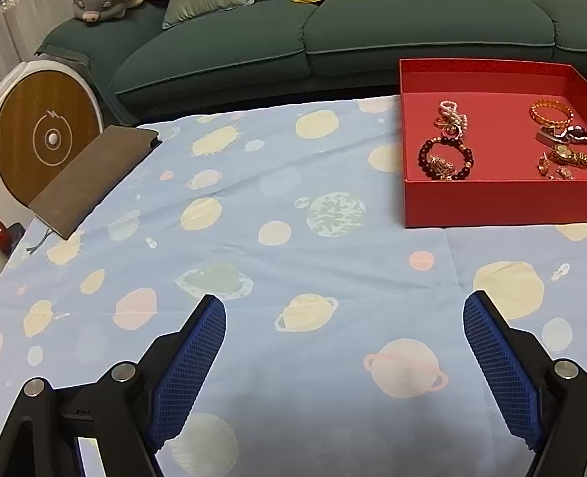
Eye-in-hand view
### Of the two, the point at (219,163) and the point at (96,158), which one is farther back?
The point at (96,158).

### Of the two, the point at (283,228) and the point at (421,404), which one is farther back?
The point at (283,228).

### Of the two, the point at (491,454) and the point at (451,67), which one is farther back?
The point at (451,67).

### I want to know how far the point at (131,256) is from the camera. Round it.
Approximately 0.33 m.

